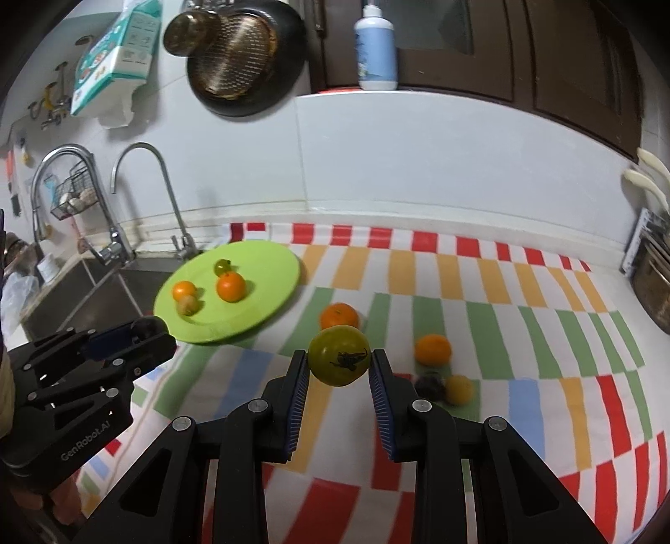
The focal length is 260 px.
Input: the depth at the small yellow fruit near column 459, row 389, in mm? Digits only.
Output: 188
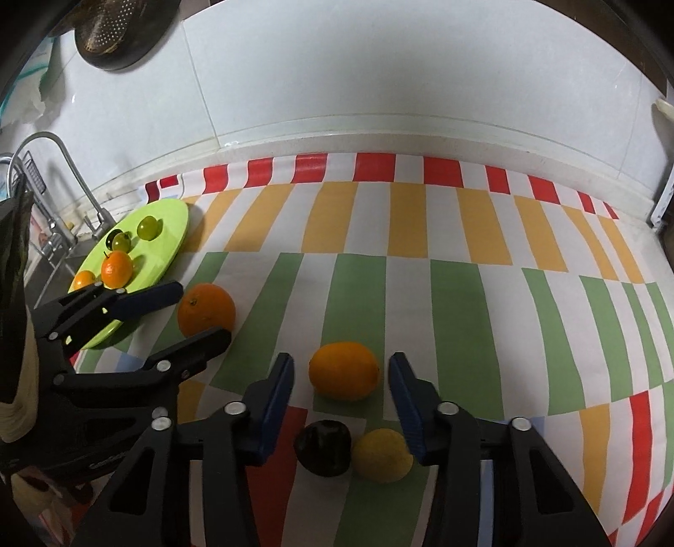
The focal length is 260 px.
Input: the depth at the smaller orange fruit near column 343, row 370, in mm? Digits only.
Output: 117
